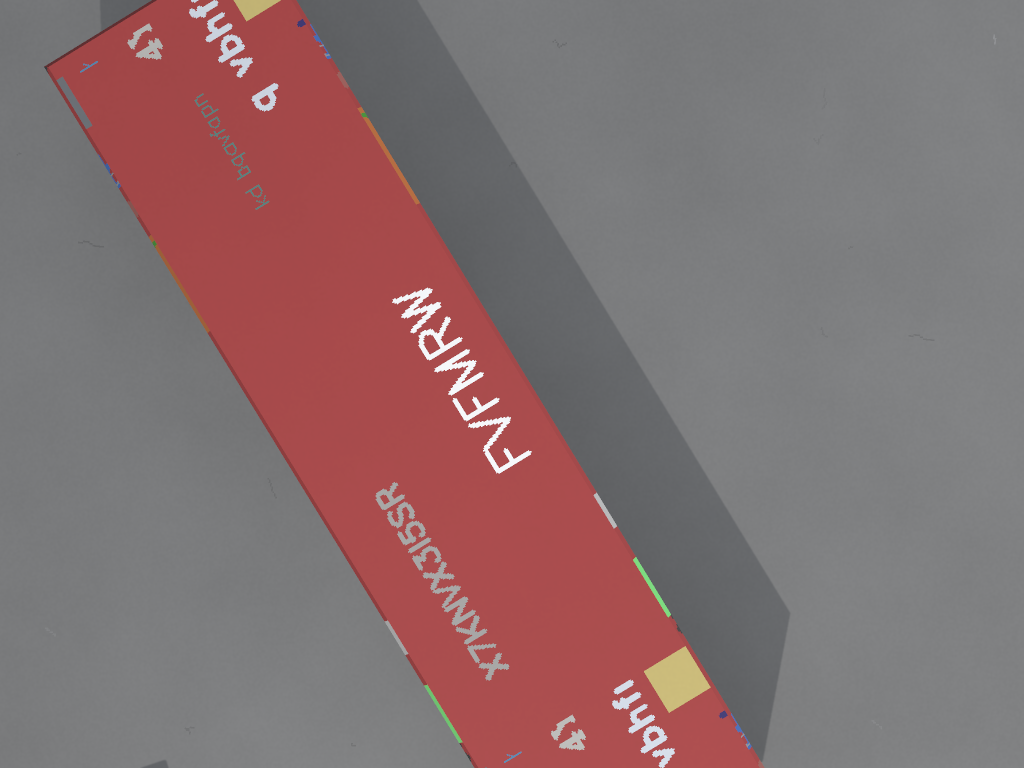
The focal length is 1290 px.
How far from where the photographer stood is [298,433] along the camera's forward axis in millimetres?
242

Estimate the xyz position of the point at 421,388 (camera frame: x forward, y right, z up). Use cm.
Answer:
(24.2, -1.7, -0.1)

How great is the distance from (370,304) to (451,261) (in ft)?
0.056

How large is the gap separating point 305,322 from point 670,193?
0.086m

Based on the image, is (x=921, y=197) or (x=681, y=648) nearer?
(x=681, y=648)

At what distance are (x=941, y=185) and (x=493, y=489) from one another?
12.0cm

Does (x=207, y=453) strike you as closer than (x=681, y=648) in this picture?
No

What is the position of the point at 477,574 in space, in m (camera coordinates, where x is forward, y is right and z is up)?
(0.243, -0.006, -0.036)

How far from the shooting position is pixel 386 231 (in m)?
0.242

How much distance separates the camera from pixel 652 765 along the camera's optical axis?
0.799 ft

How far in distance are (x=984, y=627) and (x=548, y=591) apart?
0.103m

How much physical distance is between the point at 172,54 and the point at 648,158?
0.100 meters

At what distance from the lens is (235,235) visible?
0.793ft

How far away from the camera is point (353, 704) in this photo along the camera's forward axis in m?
0.280

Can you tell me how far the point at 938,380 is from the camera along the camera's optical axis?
278 millimetres

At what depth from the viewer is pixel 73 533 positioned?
0.279 meters

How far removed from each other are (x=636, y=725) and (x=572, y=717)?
1.2 cm

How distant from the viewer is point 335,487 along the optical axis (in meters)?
0.243

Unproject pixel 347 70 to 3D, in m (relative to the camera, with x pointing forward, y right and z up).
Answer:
(0.277, -0.035, 0.067)

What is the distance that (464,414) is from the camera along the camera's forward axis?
0.242 metres

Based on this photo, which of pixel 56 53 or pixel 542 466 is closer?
pixel 542 466
